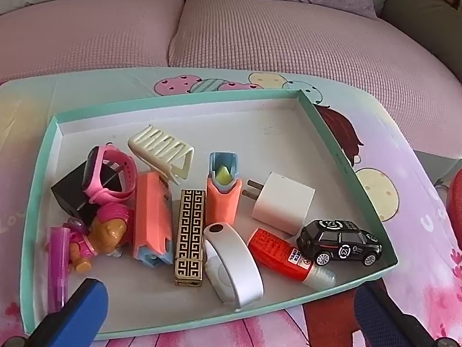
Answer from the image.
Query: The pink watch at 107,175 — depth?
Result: 0.237 m
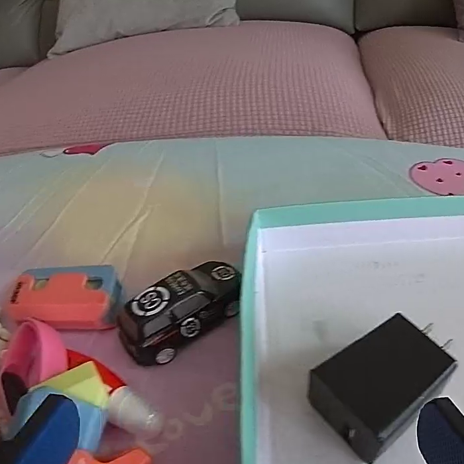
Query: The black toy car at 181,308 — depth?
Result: 0.196 m
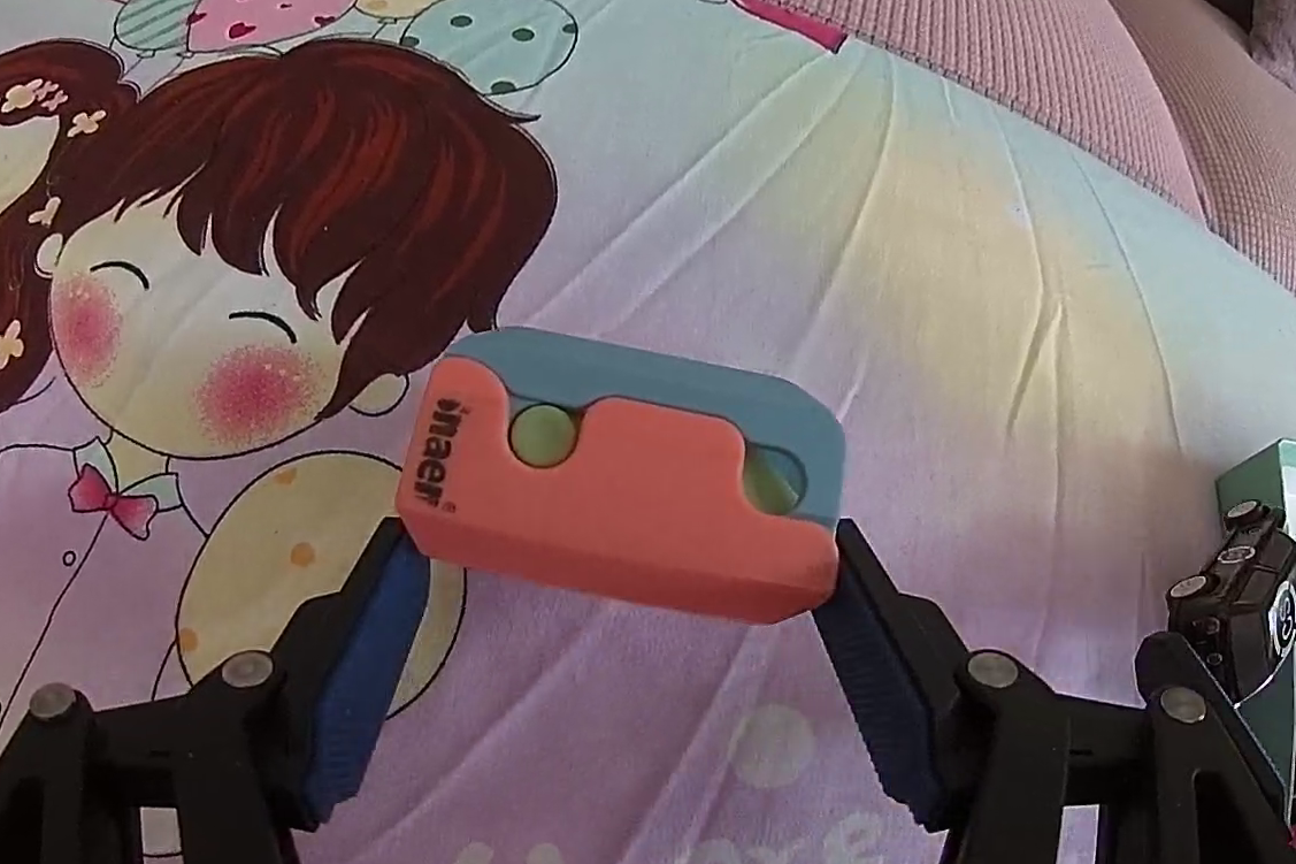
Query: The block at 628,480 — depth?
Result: 0.105 m
